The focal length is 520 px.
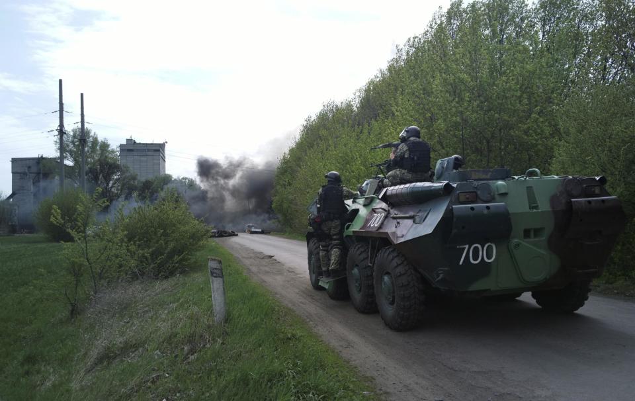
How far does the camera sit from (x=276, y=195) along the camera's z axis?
149 ft

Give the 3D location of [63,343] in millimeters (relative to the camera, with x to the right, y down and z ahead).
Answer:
(-4097, 2302, 8375)

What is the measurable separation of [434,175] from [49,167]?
65562 mm

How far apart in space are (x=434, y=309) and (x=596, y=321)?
2.03m

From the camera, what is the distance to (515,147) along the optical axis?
14.6 meters

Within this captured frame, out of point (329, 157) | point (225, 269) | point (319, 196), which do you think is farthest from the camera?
point (329, 157)

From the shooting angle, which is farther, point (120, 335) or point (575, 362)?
point (120, 335)

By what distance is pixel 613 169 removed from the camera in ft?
29.6

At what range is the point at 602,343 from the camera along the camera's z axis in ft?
17.2

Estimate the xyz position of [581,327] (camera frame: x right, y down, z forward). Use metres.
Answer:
(2.98, 1.44, 5.86)

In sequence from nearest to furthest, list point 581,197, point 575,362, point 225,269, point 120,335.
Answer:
point 575,362 < point 581,197 < point 120,335 < point 225,269

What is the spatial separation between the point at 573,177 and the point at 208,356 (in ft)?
14.0

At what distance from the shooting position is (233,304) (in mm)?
7234

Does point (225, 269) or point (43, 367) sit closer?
point (43, 367)

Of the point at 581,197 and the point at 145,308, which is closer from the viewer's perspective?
the point at 581,197

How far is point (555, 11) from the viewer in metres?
19.1

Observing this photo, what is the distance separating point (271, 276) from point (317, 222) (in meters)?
4.37

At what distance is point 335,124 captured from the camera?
34188 mm

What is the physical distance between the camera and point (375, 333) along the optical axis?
6266mm

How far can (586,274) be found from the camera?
18.6 ft

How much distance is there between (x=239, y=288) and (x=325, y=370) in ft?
15.5

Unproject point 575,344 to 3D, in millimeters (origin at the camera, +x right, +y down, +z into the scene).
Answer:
(2619, 1459, 5258)

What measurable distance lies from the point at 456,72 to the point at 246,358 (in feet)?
39.4
